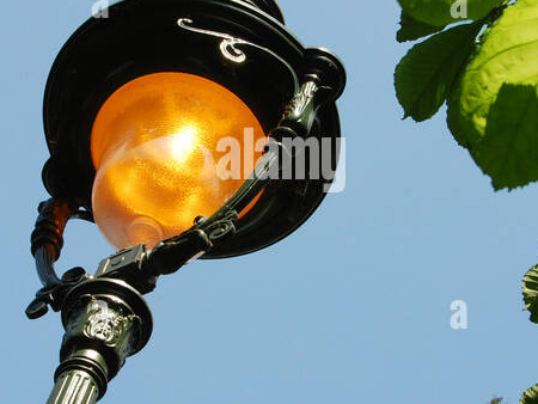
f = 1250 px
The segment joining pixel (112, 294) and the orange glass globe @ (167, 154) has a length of 0.35 metres.
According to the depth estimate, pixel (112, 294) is 1.97 metres from the camera.
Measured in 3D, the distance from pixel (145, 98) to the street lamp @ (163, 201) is 0.23 metres.
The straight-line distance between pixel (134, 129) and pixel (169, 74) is 0.12 metres.
